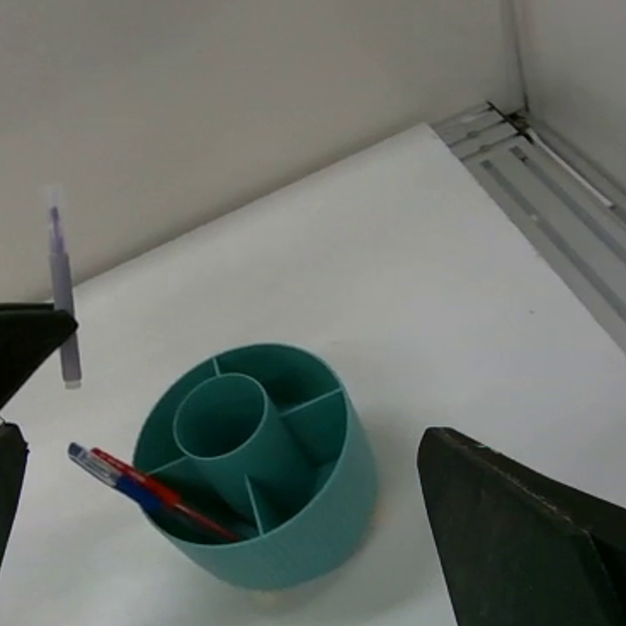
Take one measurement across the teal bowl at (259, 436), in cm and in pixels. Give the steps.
Real span ≈ 16.0 cm
Opposite edges: (208, 361), (302, 582)
Span in the image = √((302 − 208)² + (582 − 361)²) = 240 px
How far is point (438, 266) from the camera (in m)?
0.567
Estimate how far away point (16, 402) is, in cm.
68.8
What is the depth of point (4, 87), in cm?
61.3
